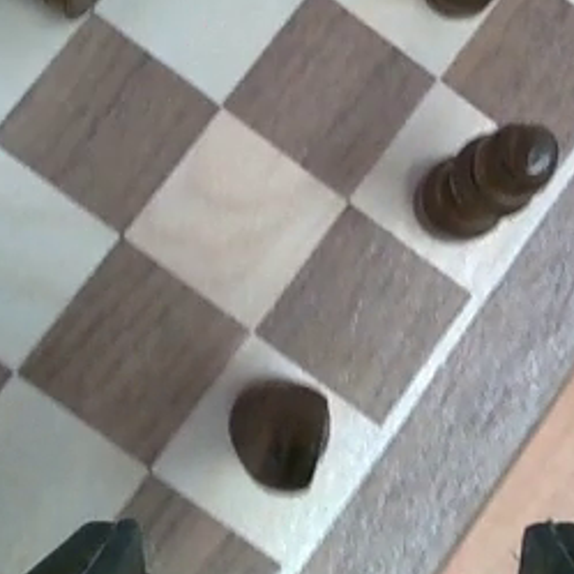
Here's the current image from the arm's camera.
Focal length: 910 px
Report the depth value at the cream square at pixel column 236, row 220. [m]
Roughly 0.169 m.
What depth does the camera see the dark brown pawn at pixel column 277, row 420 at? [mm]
Somewhere near 144 mm.
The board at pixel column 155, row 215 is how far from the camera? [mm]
Roughly 166 mm.
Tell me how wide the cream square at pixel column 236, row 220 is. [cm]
2.9 cm, roughly.
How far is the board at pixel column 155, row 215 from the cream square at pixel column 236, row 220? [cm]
They're about 1.5 cm apart.
